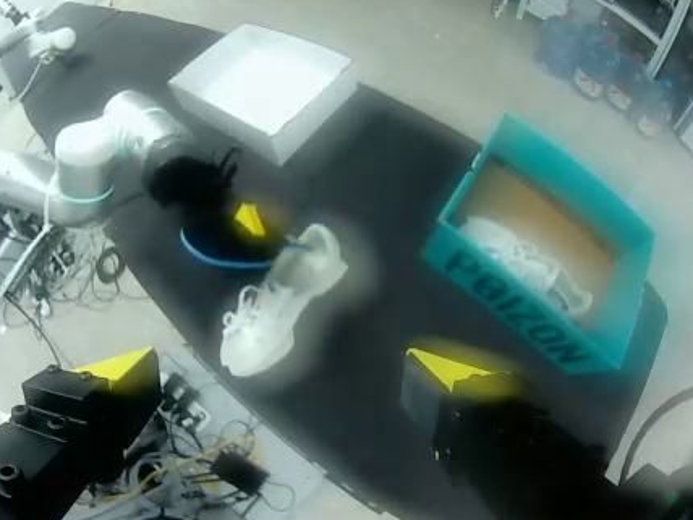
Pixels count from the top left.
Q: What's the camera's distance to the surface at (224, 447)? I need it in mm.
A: Approximately 1077 mm.
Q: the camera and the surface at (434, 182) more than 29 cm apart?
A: yes
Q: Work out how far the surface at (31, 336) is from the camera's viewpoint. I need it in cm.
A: Maybe 131.8 cm.
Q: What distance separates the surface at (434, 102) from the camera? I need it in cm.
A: 177.0 cm.
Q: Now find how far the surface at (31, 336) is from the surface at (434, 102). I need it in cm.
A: 273.2 cm
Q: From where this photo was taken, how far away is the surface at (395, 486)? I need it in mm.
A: I'd say 502 mm.
